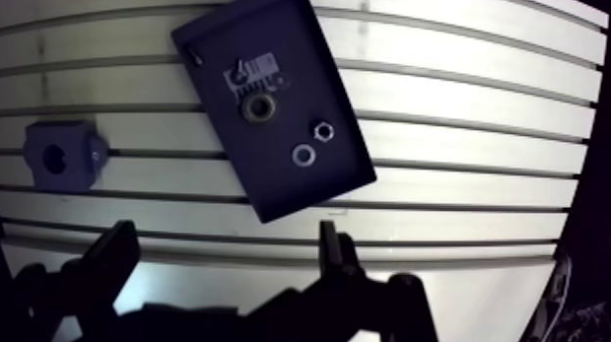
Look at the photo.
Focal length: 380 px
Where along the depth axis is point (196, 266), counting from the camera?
42.0 cm
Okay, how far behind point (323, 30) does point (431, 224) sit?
8.2 cm
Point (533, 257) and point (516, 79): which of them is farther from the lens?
point (533, 257)
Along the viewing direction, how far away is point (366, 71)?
36.1 cm
